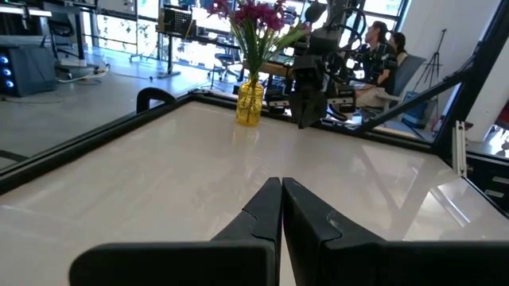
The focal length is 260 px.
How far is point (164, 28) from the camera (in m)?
3.841
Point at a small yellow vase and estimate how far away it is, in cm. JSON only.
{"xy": [250, 102], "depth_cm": 64.4}
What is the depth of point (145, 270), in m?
0.036
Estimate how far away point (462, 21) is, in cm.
378.4
